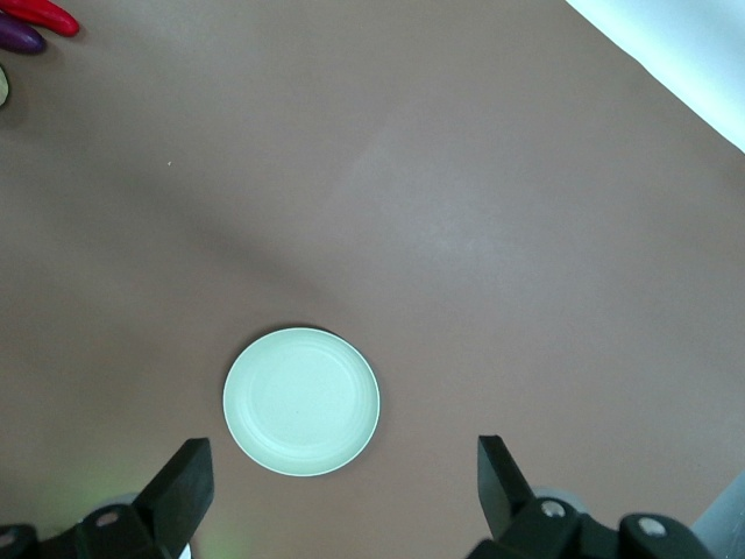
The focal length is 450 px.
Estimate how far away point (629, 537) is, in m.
0.094
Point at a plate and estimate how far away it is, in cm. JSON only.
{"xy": [300, 396], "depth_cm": 66.0}
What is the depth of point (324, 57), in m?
0.601
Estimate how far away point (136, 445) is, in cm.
67.6
